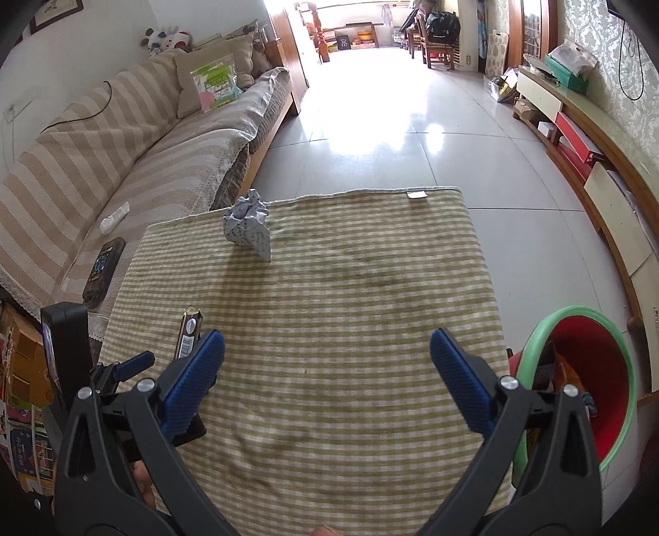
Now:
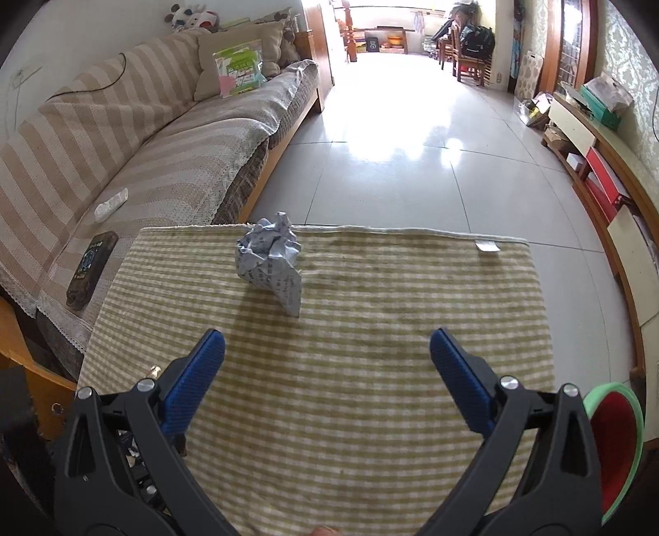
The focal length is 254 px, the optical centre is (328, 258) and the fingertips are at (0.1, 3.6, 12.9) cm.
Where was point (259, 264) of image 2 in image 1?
[238, 223]
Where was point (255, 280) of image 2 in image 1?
[236, 237]
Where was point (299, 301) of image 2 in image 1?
[269, 249]
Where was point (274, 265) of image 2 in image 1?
[248, 223]
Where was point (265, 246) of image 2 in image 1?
[242, 213]
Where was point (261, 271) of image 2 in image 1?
[240, 228]
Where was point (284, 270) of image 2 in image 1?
[255, 226]
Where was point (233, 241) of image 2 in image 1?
[222, 220]
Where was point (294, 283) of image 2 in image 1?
[264, 235]
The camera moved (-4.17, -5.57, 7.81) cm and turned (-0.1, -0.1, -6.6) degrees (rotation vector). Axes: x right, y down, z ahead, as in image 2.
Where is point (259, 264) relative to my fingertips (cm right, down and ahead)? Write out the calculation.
Same point in image 1: (238, 223)
Lens distortion: small
Corrected for the turn = (238, 223) rotated by (0.1, 0.1, 6.6) degrees = (243, 212)
Shift in y = 212 - 264 = -52 px
Pixels from centre = 212 - 258 = -46 px
Depth = (focal length * move down - pixels from centre * move ahead) / shift = (254 * (-5.57) - (-46) * 7.81) / (-52) = (-1414.78 - (-359.26)) / (-52) = -1055.52 / (-52) = 20.3 cm
Right of the camera = (x - centre x) * depth / focal length = (259 - 328) * 20.3 / 254 = -5.5 cm
Down from the camera = (y - centre y) * depth / focal length = (264 - 258) * 20.3 / 254 = 0.5 cm
From the fingertips = (right, down, depth) - fingertips = (-5.5, 0.5, 20.3) - (0.1, 3.6, 12.9) = (-5.6, -3.1, 7.4) cm
Between the fingers? no
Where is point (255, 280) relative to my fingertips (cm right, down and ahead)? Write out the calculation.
Same point in image 1: (236, 237)
Lens distortion: small
Corrected for the turn = (236, 237) rotated by (0.1, 0.1, 6.6) degrees = (240, 226)
Shift in y = 226 - 280 = -54 px
Pixels from centre = 226 - 258 = -32 px
Depth = (focal length * move down - pixels from centre * move ahead) / shift = (254 * (-5.57) - (-32) * 7.81) / (-54) = (-1414.78 - (-249.92)) / (-54) = -1164.86 / (-54) = 21.6 cm
Right of the camera = (x - centre x) * depth / focal length = (255 - 328) * 21.6 / 254 = -6.2 cm
Down from the camera = (y - centre y) * depth / focal length = (280 - 258) * 21.6 / 254 = 1.9 cm
From the fingertips = (right, down, depth) - fingertips = (-6.2, 1.9, 21.6) - (0.1, 3.6, 12.9) = (-6.3, -1.7, 8.7) cm
Between the fingers? no
